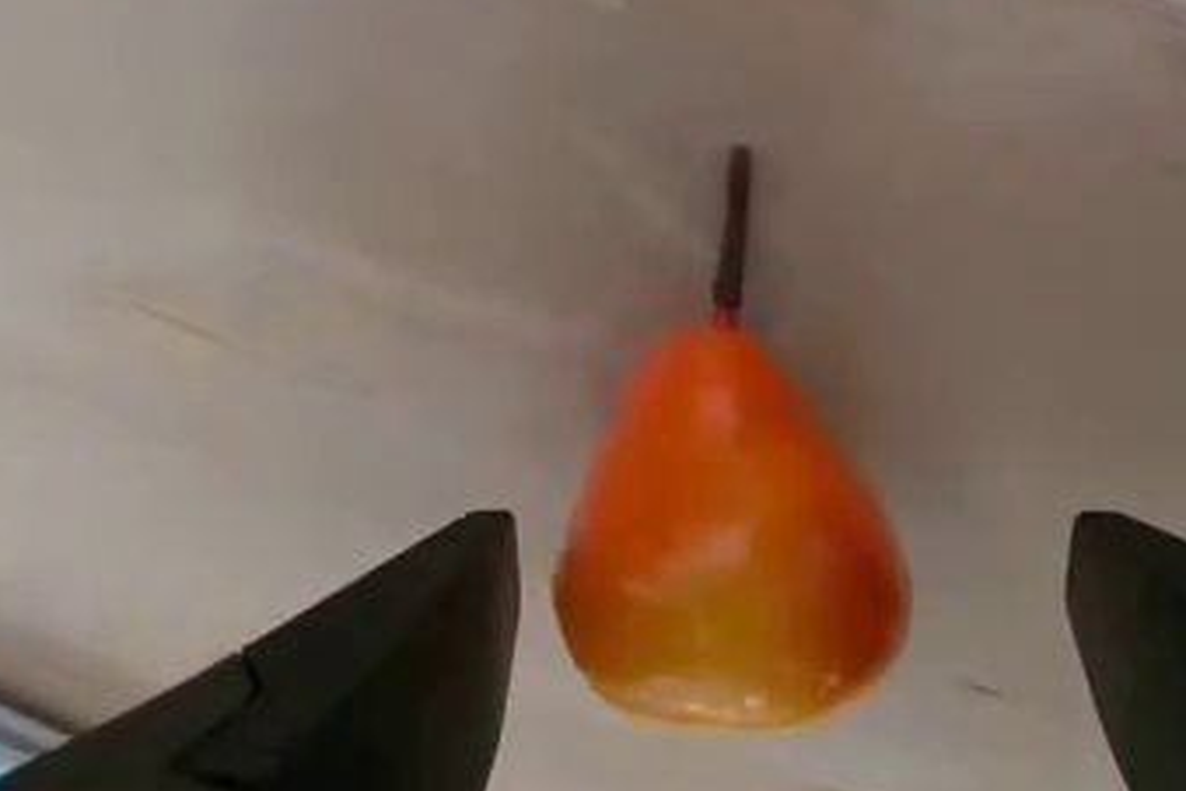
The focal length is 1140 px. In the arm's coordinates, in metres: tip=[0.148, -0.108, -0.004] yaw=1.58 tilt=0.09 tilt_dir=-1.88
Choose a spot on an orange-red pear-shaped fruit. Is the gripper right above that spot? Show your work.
Orange-red pear-shaped fruit: at (725, 547)
Going straight down, the gripper lands at: (803, 573)
Error right in the image ≈ -0.007 m
Error up in the image ≈ 0.010 m
Image right, in the arm's axes = (cos(yaw), sin(yaw)) = (cos(1.58), sin(1.58)) = (-0.009, 1.000)
Image up, in the arm's axes = (-sin(yaw), cos(yaw)) = (-1.000, -0.009)
Move = error right × image right + error up × image up = -0.007 × (-0.009, 1.000) + 0.010 × (-1.000, -0.009) = (-0.010, -0.007) m
Goal = tip + move = (0.148, -0.108) + (-0.010, -0.007) = (0.138, -0.115) m
Distance to move = √((-0.010)² + (-0.007)²) = 0.012 m
Lined up (within 0.02 m)? 0.012 < 0.02, so yes
